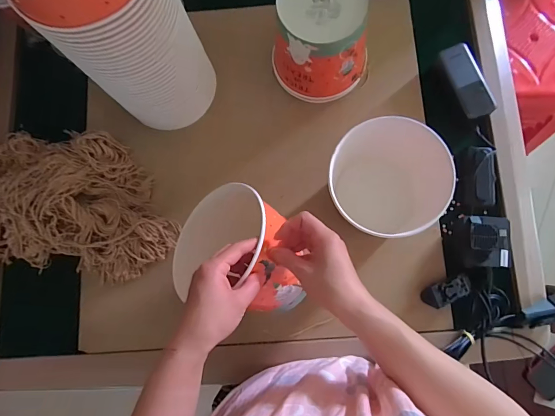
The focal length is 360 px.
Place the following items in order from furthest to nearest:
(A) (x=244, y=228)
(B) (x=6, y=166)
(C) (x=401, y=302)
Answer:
1. (B) (x=6, y=166)
2. (C) (x=401, y=302)
3. (A) (x=244, y=228)

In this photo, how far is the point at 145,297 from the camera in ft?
2.13

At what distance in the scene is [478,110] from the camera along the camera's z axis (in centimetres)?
57.9

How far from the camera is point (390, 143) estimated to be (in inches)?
23.49

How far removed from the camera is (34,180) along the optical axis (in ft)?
1.87

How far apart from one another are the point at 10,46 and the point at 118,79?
347mm

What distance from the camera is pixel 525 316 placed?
20.29 inches

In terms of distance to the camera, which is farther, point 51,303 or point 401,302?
point 51,303

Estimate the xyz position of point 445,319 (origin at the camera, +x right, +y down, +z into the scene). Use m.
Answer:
(0.263, 0.174, 0.556)

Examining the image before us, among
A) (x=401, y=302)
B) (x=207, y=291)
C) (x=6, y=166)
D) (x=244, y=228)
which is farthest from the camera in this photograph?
(x=6, y=166)

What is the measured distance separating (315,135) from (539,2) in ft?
2.28

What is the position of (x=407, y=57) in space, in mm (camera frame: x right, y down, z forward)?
(231, -267, 635)

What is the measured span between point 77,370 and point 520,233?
812 mm

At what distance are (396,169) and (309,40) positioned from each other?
0.25 metres

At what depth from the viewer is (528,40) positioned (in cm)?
79.9

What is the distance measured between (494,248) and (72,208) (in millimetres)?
636

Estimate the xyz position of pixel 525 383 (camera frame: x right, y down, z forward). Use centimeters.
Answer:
(58.6, 41.3, 82.5)

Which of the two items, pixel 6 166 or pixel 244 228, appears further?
pixel 6 166

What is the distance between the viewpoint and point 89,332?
60.3 cm

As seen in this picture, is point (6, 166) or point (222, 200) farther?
point (6, 166)

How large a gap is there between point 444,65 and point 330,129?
215 mm

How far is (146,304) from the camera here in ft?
2.12

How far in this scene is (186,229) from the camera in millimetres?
514
